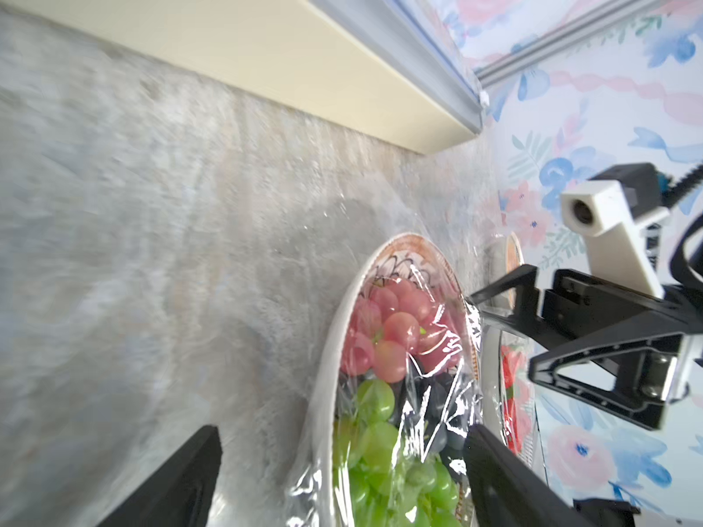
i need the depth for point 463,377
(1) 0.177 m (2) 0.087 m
1
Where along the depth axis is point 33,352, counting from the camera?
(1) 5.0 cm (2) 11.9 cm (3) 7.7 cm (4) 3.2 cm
3
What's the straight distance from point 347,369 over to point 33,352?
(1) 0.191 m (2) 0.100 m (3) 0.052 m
2
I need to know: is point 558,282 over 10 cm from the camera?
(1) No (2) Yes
2
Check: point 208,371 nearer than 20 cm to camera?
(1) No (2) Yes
2
